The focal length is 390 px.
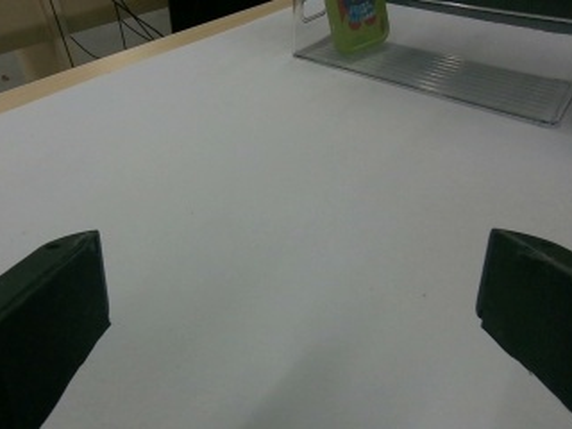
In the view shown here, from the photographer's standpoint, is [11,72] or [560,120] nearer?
[560,120]

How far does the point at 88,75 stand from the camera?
14.43 inches

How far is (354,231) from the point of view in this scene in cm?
22.8

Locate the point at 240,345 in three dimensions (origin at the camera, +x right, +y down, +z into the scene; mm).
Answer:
(-21, 59, 172)

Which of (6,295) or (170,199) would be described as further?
(170,199)

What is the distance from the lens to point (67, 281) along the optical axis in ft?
0.24

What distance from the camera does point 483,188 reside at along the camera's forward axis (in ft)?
0.86

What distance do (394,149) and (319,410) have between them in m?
0.20

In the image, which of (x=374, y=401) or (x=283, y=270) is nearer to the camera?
(x=374, y=401)

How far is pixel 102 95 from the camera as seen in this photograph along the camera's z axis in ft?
1.10

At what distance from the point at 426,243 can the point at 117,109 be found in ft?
0.86

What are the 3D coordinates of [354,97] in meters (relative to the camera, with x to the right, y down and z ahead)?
(0.060, -0.104, 0.349)

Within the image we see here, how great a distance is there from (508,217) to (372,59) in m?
0.23

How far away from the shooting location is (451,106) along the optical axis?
343mm

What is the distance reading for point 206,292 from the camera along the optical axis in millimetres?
192

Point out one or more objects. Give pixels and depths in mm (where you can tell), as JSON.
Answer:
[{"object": "clear tray", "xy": [462, 75]}, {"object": "phone case", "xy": [356, 22], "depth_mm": 380}]

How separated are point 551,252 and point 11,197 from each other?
0.901 feet

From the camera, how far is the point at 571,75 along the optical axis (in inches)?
14.43
